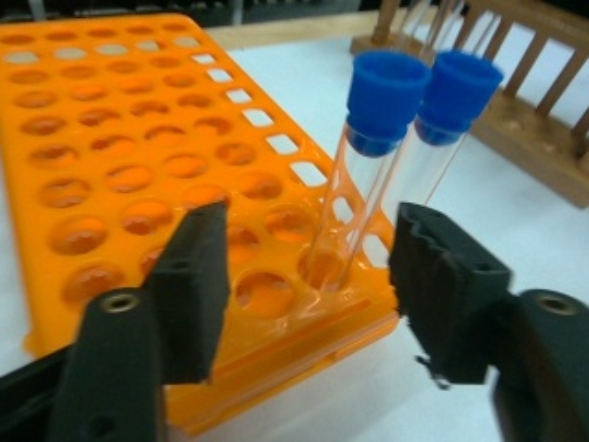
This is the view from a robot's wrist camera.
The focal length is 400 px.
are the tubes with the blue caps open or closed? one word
closed
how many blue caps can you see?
two blue caps
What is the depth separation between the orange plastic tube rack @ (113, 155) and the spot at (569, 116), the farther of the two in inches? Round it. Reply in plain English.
The spot at (569, 116) is farther by 8 inches.
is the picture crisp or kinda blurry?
a bit blurry
